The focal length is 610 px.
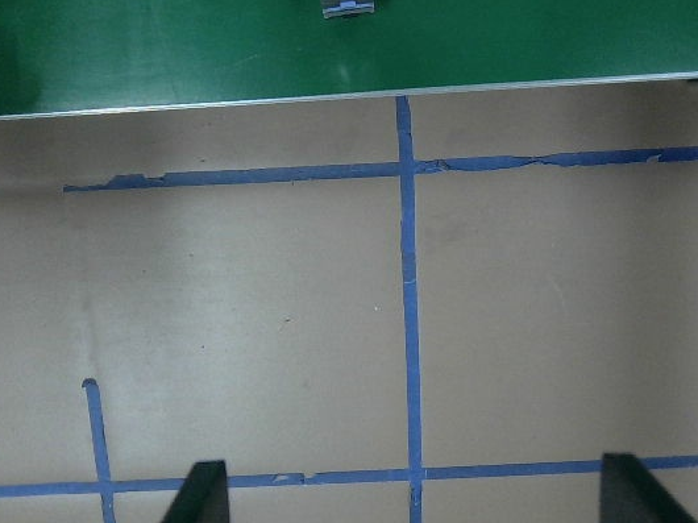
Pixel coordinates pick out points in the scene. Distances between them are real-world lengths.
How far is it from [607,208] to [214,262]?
291 millimetres

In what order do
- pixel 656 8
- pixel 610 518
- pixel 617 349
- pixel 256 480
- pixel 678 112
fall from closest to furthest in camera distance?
pixel 610 518, pixel 656 8, pixel 678 112, pixel 617 349, pixel 256 480

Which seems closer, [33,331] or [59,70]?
[59,70]

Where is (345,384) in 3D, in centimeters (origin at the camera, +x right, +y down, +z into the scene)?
(-0.2, 9.4, 46.9)

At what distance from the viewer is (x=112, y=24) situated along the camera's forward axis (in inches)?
14.14

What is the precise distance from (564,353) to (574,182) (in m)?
0.130

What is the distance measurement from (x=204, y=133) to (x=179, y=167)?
31mm

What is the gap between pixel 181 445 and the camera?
48.3 centimetres

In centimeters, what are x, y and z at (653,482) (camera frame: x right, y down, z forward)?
(6.5, 4.7, 12.8)

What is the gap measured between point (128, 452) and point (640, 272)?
415 millimetres

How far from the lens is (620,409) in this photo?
1.527ft

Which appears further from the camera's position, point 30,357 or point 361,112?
point 30,357

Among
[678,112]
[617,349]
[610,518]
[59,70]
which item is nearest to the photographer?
[610,518]

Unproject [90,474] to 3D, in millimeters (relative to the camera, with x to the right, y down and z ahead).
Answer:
(-203, 168, 490)

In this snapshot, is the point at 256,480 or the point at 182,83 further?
the point at 256,480

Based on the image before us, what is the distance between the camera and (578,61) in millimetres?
348

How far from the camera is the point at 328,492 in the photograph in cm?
48.7

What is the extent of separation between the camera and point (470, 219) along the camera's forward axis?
0.442 m

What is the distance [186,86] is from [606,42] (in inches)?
9.76

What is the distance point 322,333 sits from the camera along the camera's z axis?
46.2 cm

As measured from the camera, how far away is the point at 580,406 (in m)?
0.466

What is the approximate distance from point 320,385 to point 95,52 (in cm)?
27.6

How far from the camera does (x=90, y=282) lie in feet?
1.510
